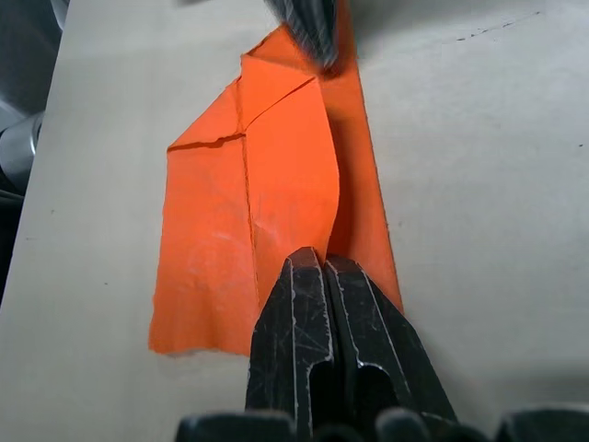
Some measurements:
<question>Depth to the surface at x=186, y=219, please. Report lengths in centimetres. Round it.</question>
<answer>12</answer>
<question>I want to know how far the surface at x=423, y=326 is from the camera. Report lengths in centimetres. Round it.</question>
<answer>9</answer>
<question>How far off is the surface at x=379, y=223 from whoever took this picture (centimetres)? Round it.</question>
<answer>11</answer>
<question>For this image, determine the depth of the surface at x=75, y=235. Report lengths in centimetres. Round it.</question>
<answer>13</answer>
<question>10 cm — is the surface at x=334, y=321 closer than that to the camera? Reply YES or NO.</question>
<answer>YES</answer>
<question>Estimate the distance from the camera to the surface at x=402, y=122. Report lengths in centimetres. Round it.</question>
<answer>12</answer>
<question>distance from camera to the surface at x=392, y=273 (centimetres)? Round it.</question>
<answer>10</answer>
